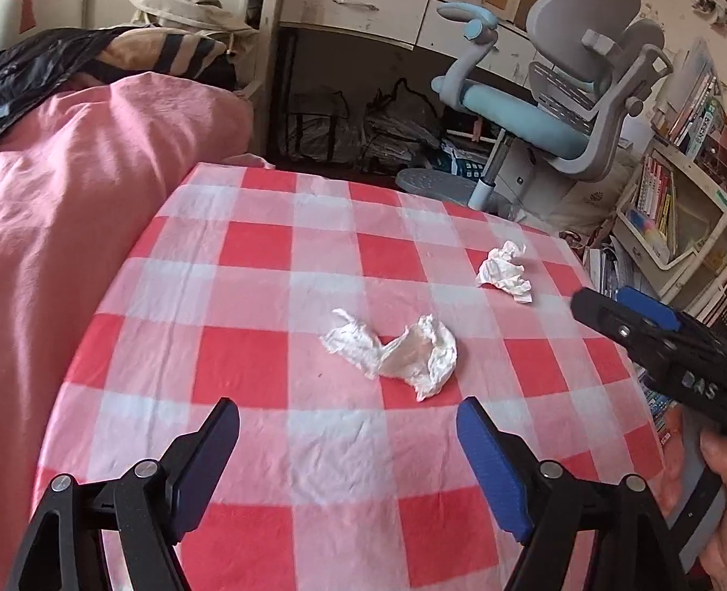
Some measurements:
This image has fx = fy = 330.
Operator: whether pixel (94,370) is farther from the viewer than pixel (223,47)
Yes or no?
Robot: No
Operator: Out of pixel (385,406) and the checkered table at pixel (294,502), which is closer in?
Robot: The checkered table at pixel (294,502)
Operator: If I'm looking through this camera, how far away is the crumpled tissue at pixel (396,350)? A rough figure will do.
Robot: 199 mm
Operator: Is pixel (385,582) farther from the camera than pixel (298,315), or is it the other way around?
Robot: Pixel (298,315)
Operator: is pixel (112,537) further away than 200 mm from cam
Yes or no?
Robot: No
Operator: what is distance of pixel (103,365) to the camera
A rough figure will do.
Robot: 150 mm
